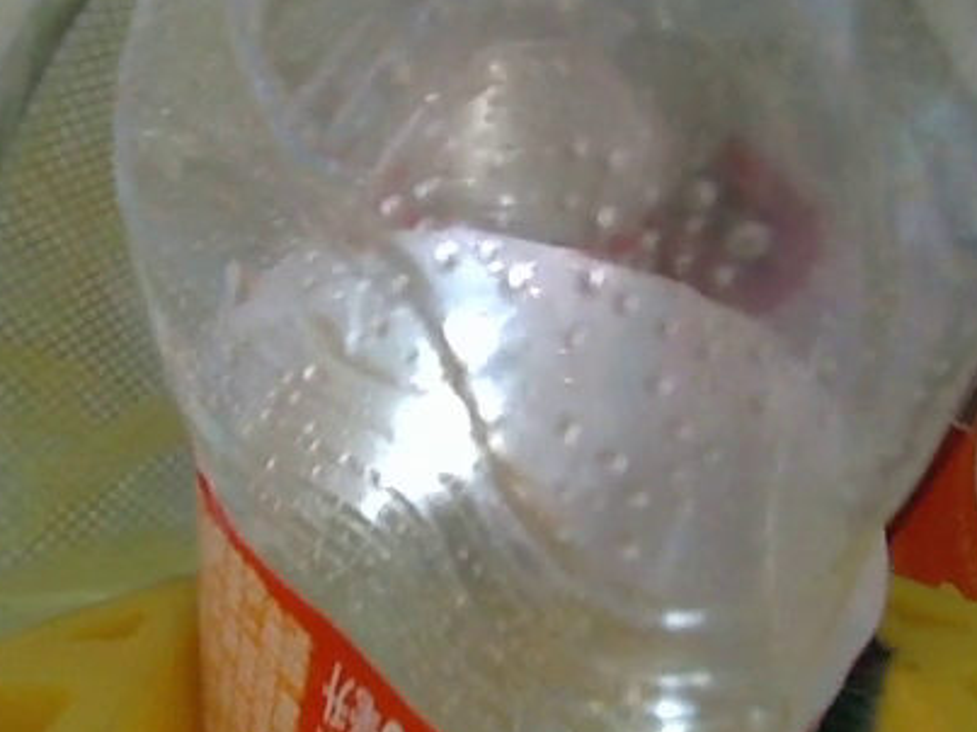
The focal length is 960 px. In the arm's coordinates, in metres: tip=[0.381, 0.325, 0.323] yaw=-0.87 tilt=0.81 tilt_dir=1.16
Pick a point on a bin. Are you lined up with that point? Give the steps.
Bin: pixel (23, 357)
Going straight down, the gripper lands at: (510, 621)
Offset right in the picture ~ -0.139 m
Offset up in the picture ~ 0.043 m
Picture right, in the arm's axes = (cos(yaw), sin(yaw)) = (cos(-0.87), sin(-0.87)) = (0.645, -0.764)
Picture up, in the arm's axes = (-sin(yaw), cos(yaw)) = (0.764, 0.645)
Move = offset right * picture right + offset up * picture up = -0.139 * (0.645, -0.764) + 0.043 * (0.764, 0.645) = (-0.057, 0.134) m
Target = tip + move = (0.381, 0.325) + (-0.057, 0.134) = (0.324, 0.459) m
Length of the move = sqrt((-0.057)**2 + 0.134**2) = 0.146 m
Lined up (within 0.02 m)? 0.146 >= 0.02, so no
